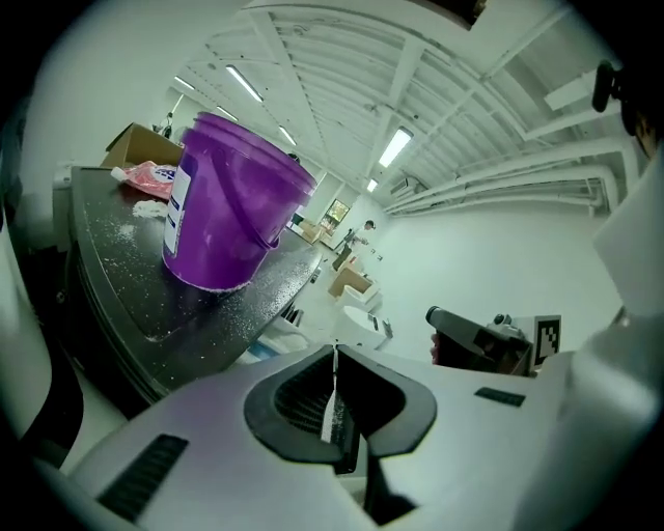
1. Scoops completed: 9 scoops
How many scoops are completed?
9 scoops have been completed.
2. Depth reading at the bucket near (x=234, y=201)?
approximately 0.11 m
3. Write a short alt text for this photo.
A wrist camera view of a purple bucket on a dark table scattered with white powder.
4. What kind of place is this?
It is a large white indoor room with exposed ceiling beams, pipes and strip lights.
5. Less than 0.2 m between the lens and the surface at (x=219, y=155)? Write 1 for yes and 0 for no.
1
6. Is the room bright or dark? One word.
Bright
